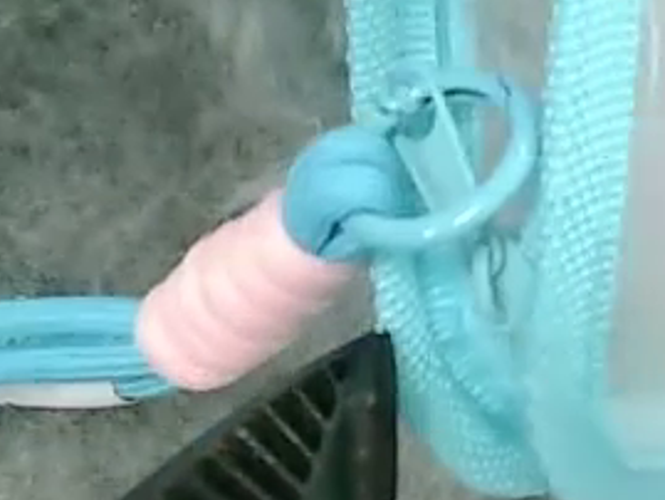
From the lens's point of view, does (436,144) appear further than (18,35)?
No

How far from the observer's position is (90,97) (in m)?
0.20

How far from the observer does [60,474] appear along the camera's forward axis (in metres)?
0.19

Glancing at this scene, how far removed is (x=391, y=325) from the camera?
0.447ft

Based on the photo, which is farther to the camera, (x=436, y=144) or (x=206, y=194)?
(x=206, y=194)

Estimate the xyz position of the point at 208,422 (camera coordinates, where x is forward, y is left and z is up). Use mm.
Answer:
(198, 21, -29)

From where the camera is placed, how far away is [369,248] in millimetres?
131

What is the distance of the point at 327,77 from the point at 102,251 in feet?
0.17

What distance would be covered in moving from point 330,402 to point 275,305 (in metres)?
0.02

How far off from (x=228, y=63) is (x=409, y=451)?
77 mm

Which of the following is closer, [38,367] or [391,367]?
[391,367]

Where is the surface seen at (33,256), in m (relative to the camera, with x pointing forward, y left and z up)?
(0.194, 0.049, -0.001)

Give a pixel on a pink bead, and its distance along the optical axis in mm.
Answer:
(238,305), 140 mm

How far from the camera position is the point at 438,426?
138mm

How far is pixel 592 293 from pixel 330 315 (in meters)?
0.09

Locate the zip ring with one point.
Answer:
[451, 167]

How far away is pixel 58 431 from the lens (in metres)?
0.19

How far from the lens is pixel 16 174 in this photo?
195mm

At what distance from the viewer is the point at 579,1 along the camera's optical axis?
115 mm
